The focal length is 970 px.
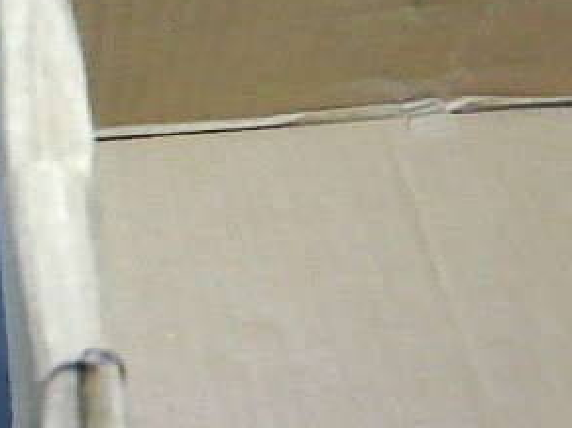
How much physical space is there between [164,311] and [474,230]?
11.3cm

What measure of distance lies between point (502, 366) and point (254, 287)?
3.24 inches

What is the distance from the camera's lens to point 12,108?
10.3 centimetres

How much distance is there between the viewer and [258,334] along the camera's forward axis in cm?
30.8

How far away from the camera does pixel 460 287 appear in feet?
1.10

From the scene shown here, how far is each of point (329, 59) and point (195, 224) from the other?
2.88 inches

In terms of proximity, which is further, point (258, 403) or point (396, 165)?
point (396, 165)

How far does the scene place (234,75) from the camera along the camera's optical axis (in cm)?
33.1

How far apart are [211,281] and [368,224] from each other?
2.38 inches

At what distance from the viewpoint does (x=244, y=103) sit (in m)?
0.34

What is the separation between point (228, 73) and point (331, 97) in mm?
44

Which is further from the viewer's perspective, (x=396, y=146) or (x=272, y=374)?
(x=396, y=146)

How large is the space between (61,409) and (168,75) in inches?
9.65

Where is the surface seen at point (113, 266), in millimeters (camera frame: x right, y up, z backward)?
(-57, -17, -318)

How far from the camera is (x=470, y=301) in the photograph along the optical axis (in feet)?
1.09

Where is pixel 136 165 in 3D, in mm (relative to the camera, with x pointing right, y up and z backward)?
(-52, 17, -339)

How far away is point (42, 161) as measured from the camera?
0.10 meters

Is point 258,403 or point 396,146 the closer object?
point 258,403

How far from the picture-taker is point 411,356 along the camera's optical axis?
0.32 meters

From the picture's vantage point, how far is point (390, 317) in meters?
0.32

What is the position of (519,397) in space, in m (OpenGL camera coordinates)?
(0.072, -0.058, -0.317)
